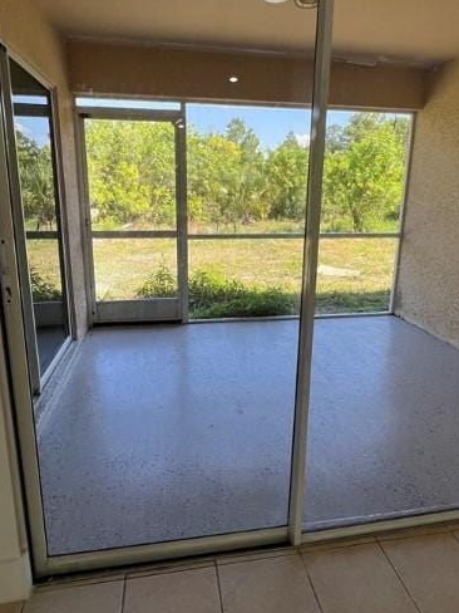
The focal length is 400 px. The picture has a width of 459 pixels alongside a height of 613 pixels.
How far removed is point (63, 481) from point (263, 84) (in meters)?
2.74

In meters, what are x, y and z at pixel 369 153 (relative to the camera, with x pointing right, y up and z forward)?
(0.98, 1.08, 2.68)

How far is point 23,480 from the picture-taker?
55.2 inches

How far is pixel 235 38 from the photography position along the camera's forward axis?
9.07 ft

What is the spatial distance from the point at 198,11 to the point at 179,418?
257 cm

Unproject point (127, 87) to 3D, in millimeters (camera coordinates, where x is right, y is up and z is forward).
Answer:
(-857, 1852, 3194)

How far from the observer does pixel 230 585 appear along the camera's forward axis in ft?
4.88

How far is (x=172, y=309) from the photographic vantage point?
3863mm

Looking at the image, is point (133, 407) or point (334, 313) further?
point (334, 313)

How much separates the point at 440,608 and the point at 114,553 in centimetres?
115

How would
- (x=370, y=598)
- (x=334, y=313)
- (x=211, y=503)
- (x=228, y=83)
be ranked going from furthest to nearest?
(x=334, y=313), (x=228, y=83), (x=211, y=503), (x=370, y=598)

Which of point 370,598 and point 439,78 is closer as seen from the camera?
point 370,598

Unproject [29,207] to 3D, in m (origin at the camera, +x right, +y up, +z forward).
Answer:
(-1.23, 0.62, 2.41)

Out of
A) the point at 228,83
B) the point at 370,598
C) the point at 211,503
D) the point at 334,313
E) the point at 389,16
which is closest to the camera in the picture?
the point at 370,598

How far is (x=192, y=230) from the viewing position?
346cm

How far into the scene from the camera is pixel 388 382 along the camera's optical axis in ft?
9.50

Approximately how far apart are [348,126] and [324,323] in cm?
186

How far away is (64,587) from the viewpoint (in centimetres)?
149

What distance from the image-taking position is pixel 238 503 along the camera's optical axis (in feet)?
5.97

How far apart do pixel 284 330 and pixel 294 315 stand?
0.39 m

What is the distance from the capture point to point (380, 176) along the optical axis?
285 centimetres

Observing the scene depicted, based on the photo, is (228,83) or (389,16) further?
(228,83)

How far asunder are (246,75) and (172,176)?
105 centimetres
